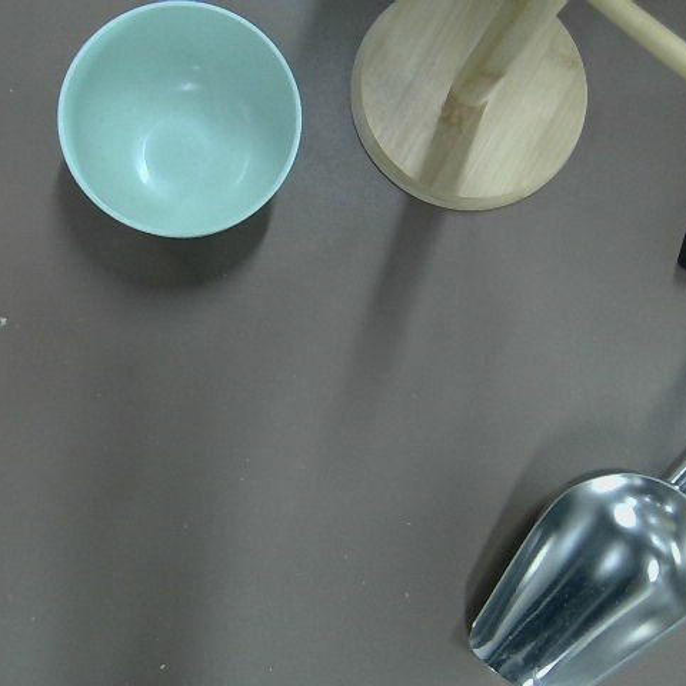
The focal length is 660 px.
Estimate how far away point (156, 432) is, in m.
0.405
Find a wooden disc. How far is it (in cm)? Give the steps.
Position in the image: (413, 50)
Opposite edges: (352, 105), (585, 105)
Size in pixels = 585 - 352 = 233 px
Real size ≈ 14.7 cm
Distance = focal length · real size / size in pixels = 660 · 14.7 / 233 = 41.6 cm
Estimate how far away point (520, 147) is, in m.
0.413
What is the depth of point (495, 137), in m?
0.413
